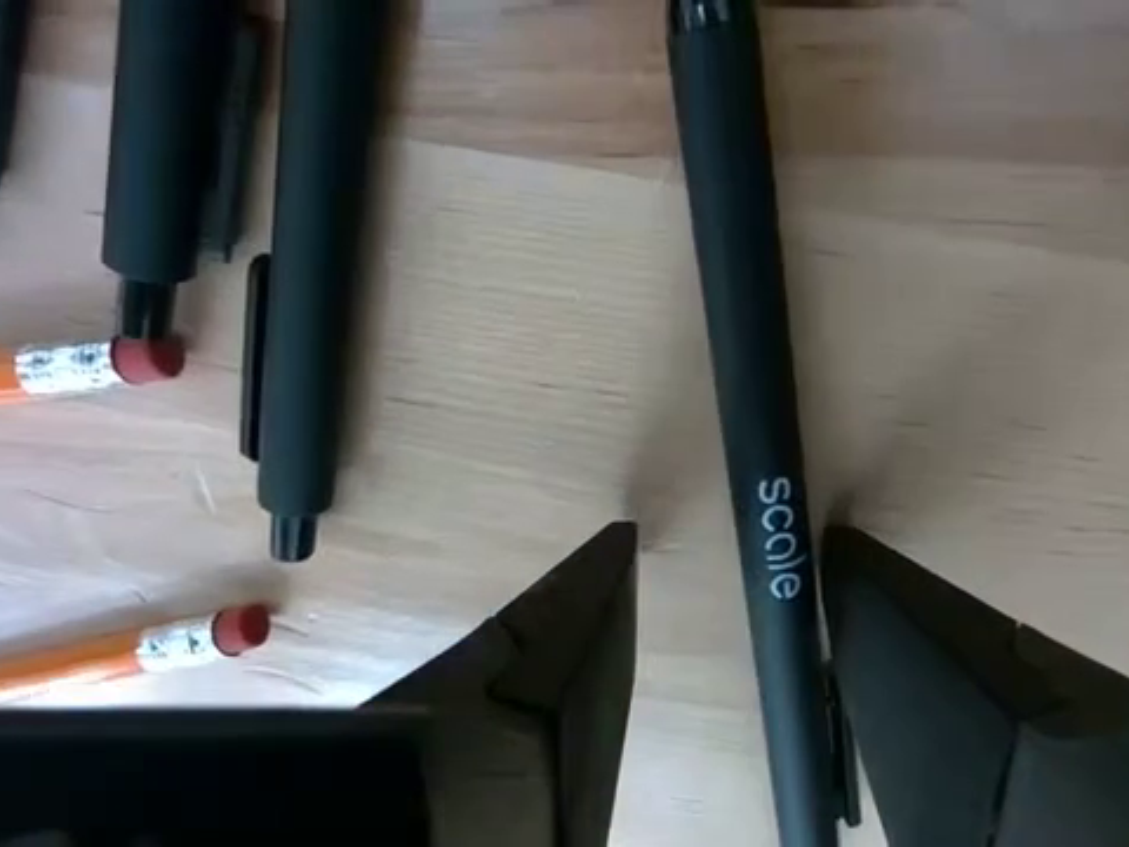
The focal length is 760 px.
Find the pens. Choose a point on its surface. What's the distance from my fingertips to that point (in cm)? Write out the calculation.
Where the fingertips would meet: at (747, 563), depth ≈ 11.0 cm
Pens: at (739, 354), depth ≈ 9.7 cm
Forward = object depth − fingertip depth = 9.7 − 11.0 = -1.3 cm
Right of the fingertips ≈ -0.2 cm
Down from the fingertips ≈ -2.9 cm
Total distance = √(forward² + right² + down²) = √((-1.3)² + (-0.2)² + (-2.9)²) = 3.2 cm
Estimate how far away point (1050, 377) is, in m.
0.100
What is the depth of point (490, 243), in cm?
9.7
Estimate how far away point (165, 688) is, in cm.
12.9
